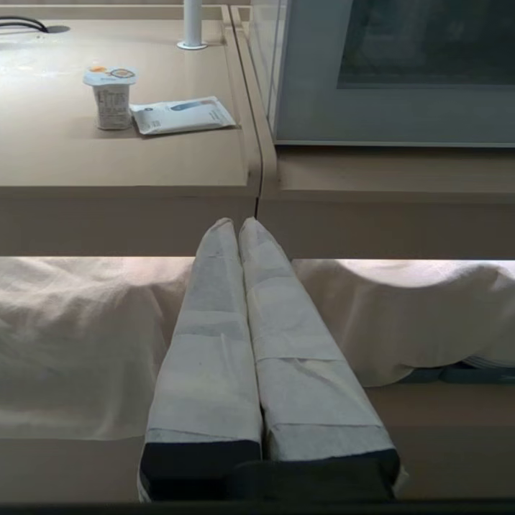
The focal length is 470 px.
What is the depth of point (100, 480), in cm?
94.2
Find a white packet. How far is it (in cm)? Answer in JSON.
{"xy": [194, 114], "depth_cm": 60.4}
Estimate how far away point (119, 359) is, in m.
0.798
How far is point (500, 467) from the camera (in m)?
0.928
